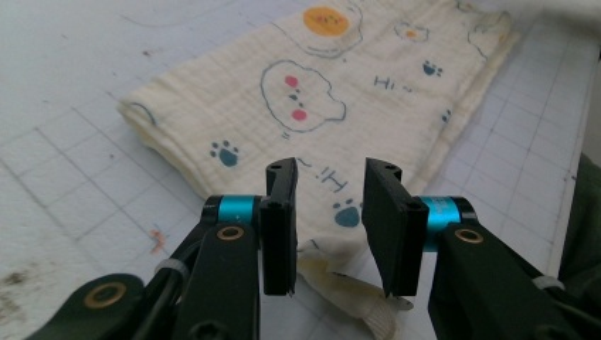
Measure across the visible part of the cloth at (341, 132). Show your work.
Real size ≈ 15.6 cm
Endpoints: (180, 65), (434, 172)
Size in pixels = √((434 − 180)² + (172 − 65)²) = 276 px
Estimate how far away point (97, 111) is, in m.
0.17
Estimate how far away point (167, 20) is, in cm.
23.0
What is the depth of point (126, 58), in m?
0.20
